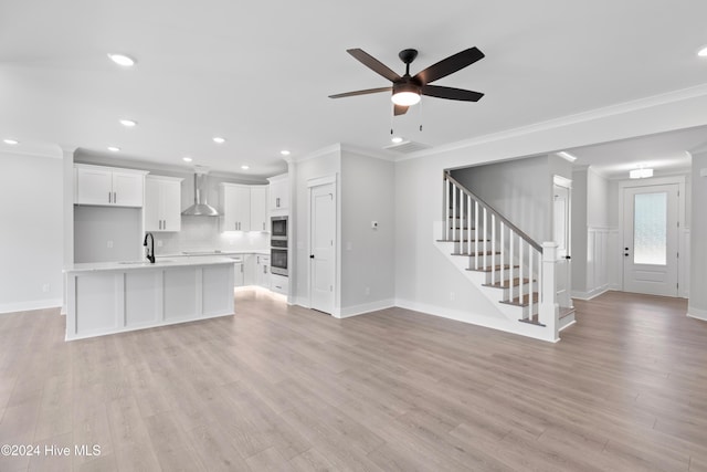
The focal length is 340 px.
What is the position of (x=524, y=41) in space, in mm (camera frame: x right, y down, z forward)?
(1247, -1421, 2459)

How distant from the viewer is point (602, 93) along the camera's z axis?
332cm

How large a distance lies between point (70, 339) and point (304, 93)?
13.5 feet

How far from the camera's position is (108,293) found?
4398 mm

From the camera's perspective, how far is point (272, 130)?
464 cm

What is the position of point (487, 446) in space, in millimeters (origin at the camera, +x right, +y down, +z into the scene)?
(856, 1339, 2146)

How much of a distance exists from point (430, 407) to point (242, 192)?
6.70 m

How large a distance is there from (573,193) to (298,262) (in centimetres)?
579

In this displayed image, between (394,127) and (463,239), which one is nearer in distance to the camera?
(394,127)

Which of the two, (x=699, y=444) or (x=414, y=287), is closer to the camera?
(x=699, y=444)

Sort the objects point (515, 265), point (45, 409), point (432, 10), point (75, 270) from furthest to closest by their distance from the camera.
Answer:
point (515, 265) > point (75, 270) > point (45, 409) > point (432, 10)

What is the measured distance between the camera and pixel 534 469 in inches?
75.8

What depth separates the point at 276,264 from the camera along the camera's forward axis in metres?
7.09

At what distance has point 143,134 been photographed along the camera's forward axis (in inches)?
190

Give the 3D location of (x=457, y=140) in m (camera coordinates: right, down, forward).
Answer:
(1.58, -1.44, 5.08)

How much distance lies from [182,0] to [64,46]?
1266 millimetres

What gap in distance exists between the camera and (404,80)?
7.98ft

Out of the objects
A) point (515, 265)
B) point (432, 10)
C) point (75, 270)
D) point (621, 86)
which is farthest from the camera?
point (515, 265)

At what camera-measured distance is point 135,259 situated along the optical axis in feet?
22.1

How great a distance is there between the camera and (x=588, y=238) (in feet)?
22.7

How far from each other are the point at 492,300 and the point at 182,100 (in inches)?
182

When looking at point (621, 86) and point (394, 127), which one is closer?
point (621, 86)

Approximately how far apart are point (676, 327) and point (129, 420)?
6.66 meters
